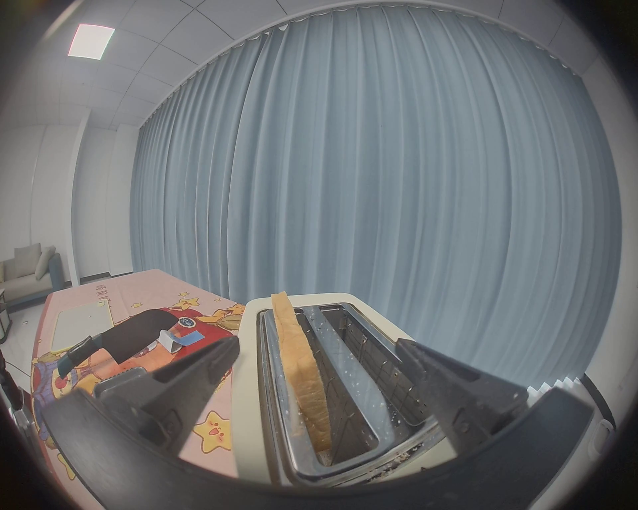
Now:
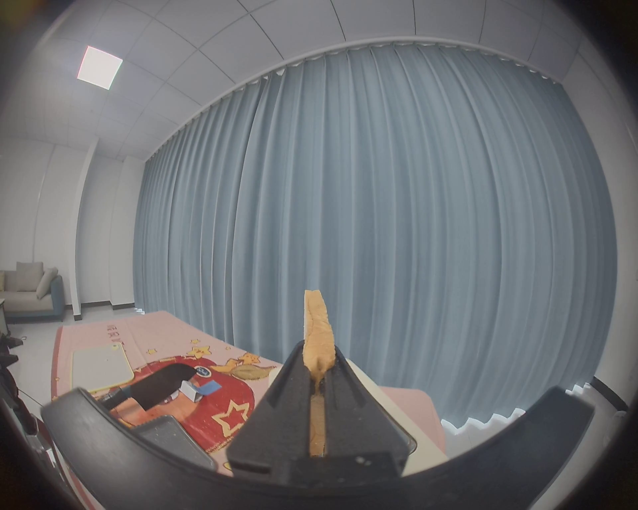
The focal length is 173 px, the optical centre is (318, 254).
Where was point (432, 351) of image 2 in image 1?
[431, 317]
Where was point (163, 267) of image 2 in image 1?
[159, 233]
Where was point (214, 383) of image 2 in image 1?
[196, 334]
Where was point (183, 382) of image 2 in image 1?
[162, 332]
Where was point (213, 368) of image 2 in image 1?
[199, 319]
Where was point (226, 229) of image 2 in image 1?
[221, 187]
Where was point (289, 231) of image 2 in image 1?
[288, 185]
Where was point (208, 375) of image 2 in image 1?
[192, 325]
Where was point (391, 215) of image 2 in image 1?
[396, 170]
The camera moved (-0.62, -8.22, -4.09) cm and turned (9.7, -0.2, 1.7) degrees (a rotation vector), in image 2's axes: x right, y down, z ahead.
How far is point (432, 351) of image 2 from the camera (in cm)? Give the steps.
Match in image 1: (431, 317)
Lens distortion: too large to triangulate
Depth by eye ≈ 73.7 cm
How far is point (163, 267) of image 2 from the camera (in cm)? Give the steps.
Match in image 1: (159, 233)
Lens distortion: too large to triangulate
Depth by eye ≈ 164.5 cm
